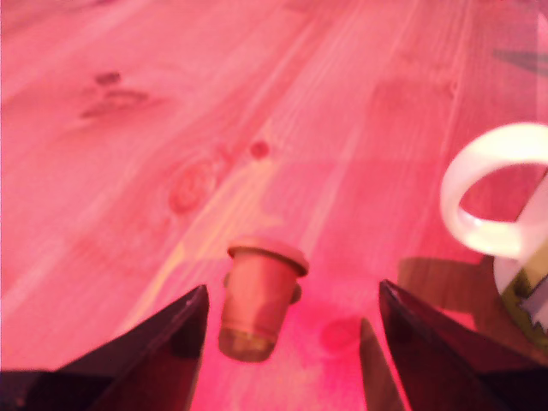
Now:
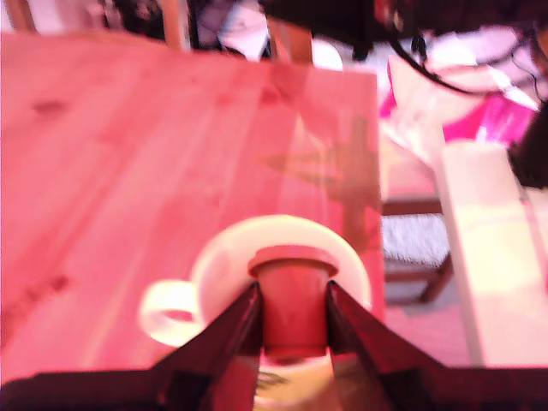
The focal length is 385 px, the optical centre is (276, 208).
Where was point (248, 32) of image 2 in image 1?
out of view
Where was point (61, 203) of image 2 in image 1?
[251, 65]
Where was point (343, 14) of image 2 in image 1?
out of view
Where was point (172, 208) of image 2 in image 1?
[389, 90]
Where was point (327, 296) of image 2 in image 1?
on the gripper
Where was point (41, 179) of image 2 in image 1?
[226, 38]
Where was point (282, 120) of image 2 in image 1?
[517, 16]
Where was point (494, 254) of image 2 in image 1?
out of view
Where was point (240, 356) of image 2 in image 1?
on the gripper
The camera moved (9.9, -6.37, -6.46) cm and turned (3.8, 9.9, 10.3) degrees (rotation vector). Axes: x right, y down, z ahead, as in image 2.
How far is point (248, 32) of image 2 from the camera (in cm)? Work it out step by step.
In image 1: out of view, so can't triangulate
Estimated depth: about 131.8 cm
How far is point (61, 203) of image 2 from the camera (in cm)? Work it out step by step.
In image 1: (251, 65)
Lens distortion: small
Corrected for the turn = (251, 65) rotated by (-3.8, -9.9, -10.3) degrees = (161, 102)
Disparity in y = 102 - 203 = -101 px
Pixels from centre = 102 - 208 = -106 px
Depth = (focal length * move down - pixels from centre * move ahead) / disparity = (385 * (-6.37) - (-106) * (-6.46)) / (-101) = (-2452.45 - 684.76) / (-101) = -3137.21 / (-101) = 31.1 cm
